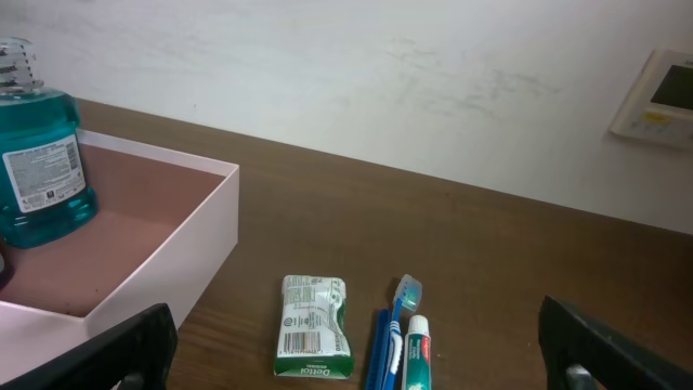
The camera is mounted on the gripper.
Zoomed in at the bottom of this image and scrolling up, which of the green soap packet near column 314, row 355 or the bottle near column 49, row 206 comes into view first?
A. the bottle
B. the green soap packet
B
Does nudging the green soap packet near column 314, row 355 toward the left edge of the picture mean closing in on the bottle near column 49, row 206 sideways?
A. yes
B. no
A
Sweeping your gaze up the frame from its lower edge, which would you notice first, the green soap packet near column 314, row 355 or the bottle near column 49, row 206?
A. the bottle
B. the green soap packet
B
Should I advise someone starting from the green soap packet near column 314, row 355 to search to the left in the image for the bottle near column 49, row 206?
A. yes
B. no
A
